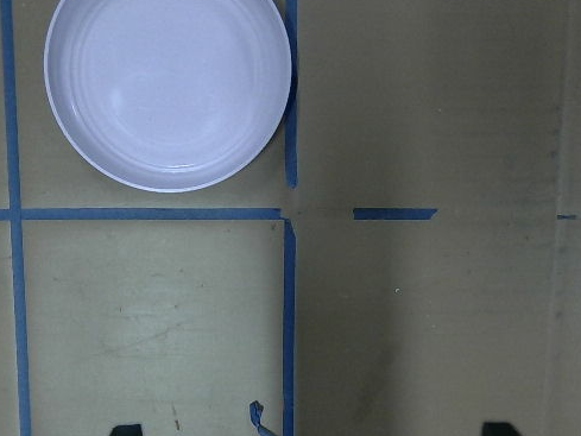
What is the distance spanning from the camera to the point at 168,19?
0.461 meters

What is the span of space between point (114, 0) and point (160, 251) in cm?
21.4

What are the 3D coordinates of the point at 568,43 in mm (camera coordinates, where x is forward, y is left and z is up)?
(484, -240, 151)

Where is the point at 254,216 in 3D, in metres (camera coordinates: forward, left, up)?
(0.484, 0.032, 0.001)

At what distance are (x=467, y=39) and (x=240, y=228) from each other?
255 mm

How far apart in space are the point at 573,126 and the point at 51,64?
1.467 feet

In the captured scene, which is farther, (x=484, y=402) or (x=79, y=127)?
(x=484, y=402)

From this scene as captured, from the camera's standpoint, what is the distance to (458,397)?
51.0cm

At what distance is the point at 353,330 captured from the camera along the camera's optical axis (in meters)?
0.499

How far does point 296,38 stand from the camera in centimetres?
47.1

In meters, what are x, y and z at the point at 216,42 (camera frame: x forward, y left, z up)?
(0.465, 0.062, 0.148)

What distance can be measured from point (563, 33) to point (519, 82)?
55mm

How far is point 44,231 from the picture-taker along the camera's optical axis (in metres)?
0.477

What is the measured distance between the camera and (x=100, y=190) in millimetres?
476

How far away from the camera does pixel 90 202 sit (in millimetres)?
476

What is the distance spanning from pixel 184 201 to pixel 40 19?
0.636 feet

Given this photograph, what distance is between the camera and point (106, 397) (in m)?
0.493

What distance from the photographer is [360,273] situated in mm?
494

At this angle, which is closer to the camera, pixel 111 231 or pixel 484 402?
pixel 111 231

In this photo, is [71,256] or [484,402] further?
[484,402]

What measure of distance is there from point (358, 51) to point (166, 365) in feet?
1.065
